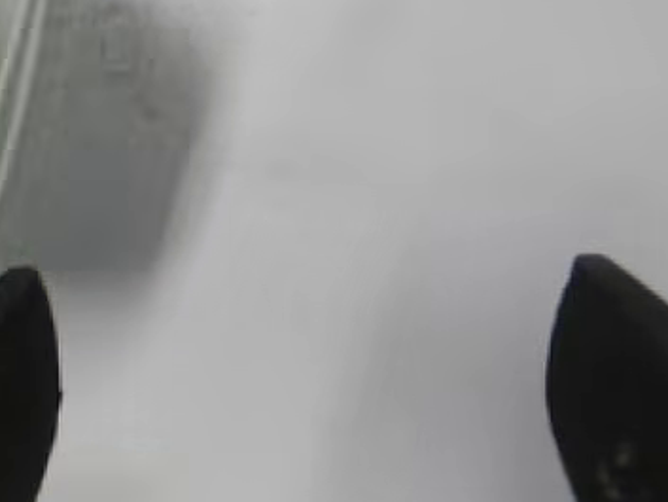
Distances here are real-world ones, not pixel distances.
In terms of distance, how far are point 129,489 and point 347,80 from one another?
0.615 feet

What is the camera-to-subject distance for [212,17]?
373 mm

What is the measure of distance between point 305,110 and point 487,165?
78mm

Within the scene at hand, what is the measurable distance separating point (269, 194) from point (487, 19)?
0.377ft

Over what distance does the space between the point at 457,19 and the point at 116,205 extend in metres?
0.159

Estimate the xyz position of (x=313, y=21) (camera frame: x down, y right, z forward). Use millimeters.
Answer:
(-94, -9, 374)

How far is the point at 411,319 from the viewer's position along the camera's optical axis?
386mm

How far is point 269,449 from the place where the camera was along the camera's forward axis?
1.274 ft

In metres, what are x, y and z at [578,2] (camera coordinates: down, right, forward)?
(-0.102, 0.101, 0.377)

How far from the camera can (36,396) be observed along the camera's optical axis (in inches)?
4.49

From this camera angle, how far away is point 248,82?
0.376 meters

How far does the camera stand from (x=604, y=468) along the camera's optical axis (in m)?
0.108

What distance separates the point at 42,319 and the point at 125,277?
0.268 m

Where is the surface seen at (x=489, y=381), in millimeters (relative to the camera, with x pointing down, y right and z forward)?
(53, 63, 389)

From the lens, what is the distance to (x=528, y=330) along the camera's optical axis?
388 millimetres

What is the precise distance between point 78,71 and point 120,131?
0.030 metres

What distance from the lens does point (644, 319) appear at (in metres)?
0.104

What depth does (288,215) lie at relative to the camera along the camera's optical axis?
1.249ft
